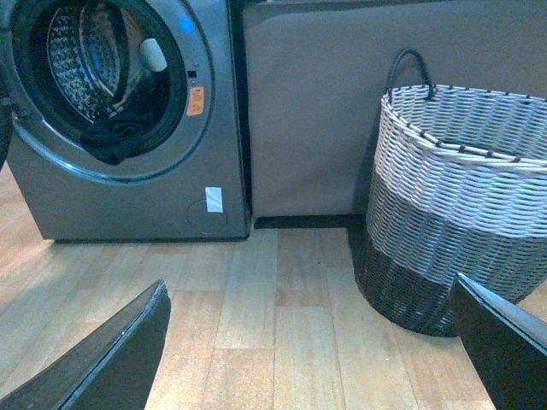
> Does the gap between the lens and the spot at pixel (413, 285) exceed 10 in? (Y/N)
Y
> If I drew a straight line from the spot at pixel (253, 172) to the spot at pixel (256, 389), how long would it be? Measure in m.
0.513 m
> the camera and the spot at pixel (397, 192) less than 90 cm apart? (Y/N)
Y
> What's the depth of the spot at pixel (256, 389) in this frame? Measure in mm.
632 mm
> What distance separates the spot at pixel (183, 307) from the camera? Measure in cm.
80.9 cm
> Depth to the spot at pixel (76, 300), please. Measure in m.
0.835 m
